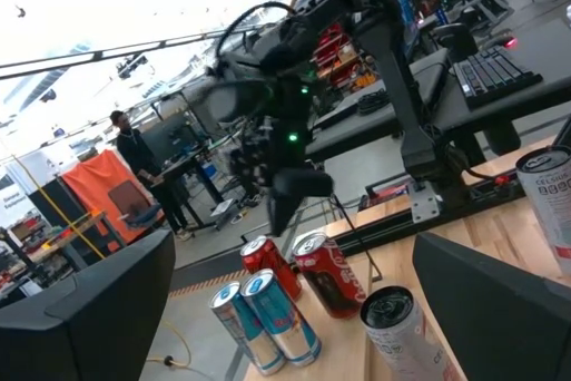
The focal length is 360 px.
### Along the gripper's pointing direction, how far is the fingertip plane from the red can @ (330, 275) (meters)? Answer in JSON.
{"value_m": 0.333}

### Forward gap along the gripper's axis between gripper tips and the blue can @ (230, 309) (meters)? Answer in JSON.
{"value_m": 0.306}

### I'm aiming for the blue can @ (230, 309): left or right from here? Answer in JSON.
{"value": "left"}

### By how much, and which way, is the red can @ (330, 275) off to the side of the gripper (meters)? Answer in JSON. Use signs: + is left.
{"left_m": -0.083}

